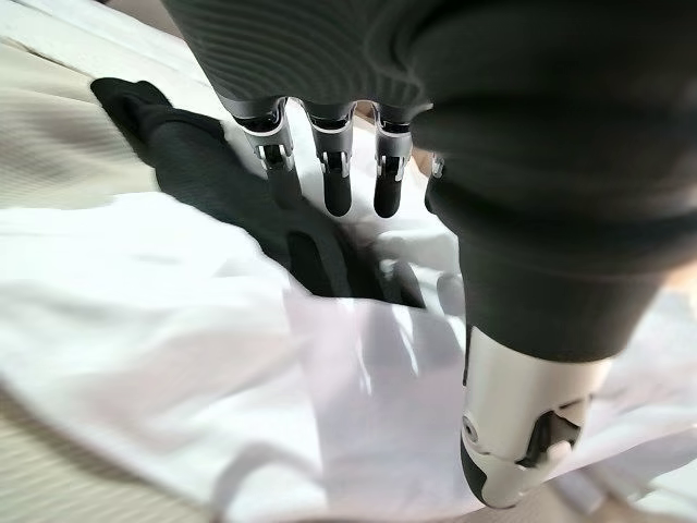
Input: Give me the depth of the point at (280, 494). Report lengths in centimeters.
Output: 8.1
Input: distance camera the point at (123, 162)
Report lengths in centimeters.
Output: 19.2
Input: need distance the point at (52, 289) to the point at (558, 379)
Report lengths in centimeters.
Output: 11.7
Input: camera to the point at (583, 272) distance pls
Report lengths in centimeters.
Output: 4.5
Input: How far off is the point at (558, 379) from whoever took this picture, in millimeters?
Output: 55
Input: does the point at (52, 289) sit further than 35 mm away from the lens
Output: Yes.
